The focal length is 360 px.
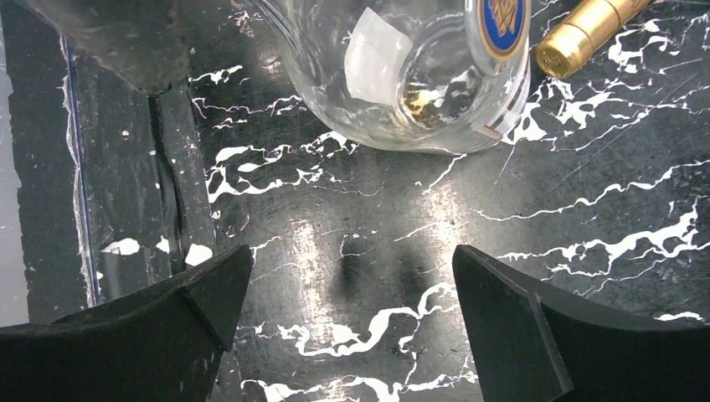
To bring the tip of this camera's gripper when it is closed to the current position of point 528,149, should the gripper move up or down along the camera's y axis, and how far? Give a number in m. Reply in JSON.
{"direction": "up", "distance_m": 0.058}

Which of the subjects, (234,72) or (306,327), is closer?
(306,327)

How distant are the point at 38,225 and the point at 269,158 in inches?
7.66

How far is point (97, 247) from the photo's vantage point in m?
0.28

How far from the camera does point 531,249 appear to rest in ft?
0.81

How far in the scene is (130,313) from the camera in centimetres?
7.7

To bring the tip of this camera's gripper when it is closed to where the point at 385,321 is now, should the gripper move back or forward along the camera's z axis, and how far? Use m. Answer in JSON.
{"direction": "forward", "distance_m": 0.103}

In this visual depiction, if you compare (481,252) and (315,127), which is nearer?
(481,252)

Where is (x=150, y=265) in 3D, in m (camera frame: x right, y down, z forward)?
(-0.158, 0.047, 0.278)

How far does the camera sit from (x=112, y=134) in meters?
0.29

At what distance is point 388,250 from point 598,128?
17.0 centimetres

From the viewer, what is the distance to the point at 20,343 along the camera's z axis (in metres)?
0.05

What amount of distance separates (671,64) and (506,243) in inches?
6.71

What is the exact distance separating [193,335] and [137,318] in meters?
0.03

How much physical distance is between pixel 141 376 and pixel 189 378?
0.02 m

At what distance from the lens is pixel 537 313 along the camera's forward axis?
0.08 meters

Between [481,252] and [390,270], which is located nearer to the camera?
[481,252]

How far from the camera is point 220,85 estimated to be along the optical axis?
28.5 cm

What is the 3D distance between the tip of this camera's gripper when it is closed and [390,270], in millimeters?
113

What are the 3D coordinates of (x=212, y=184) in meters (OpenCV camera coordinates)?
(-0.110, -0.015, 0.277)

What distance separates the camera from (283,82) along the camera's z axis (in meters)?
0.28

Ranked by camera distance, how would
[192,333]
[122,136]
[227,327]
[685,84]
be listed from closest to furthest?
1. [192,333]
2. [227,327]
3. [685,84]
4. [122,136]

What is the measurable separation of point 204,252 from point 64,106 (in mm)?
171

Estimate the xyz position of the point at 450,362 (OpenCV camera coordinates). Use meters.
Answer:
(0.064, 0.107, 0.245)

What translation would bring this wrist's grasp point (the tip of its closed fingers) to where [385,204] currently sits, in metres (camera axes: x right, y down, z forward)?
(0.023, -0.019, 0.112)

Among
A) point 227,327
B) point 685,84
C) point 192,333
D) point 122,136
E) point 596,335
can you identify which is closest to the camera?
point 596,335

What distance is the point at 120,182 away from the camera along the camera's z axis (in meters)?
0.29
